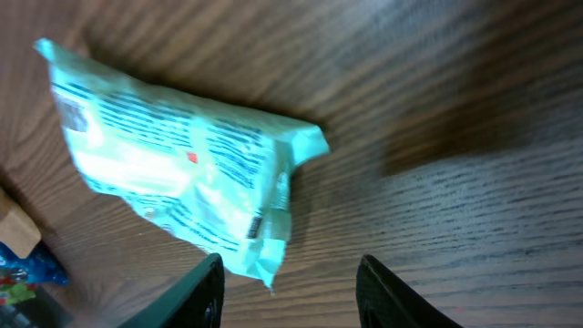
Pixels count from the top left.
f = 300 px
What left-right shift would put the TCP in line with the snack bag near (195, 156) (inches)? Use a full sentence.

Centering the tool tip on the snack bag near (195, 156) calls for a sideways translation of 1.4 inches left.

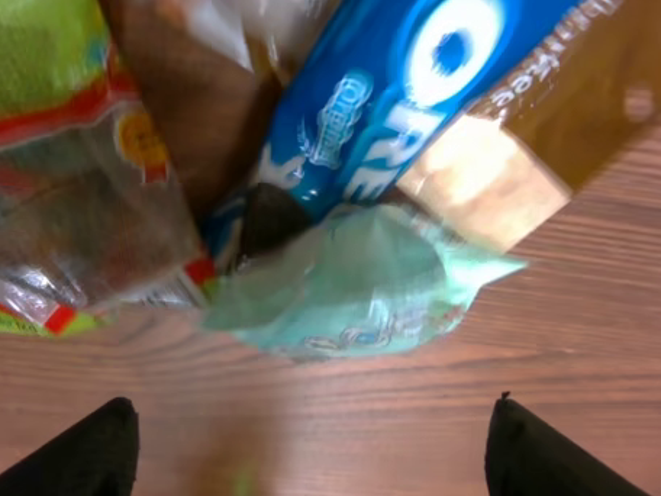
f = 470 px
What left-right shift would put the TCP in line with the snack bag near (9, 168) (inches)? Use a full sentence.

Centering the tool tip on the snack bag near (9, 168) calls for a sideways translation of 3.8 inches left.

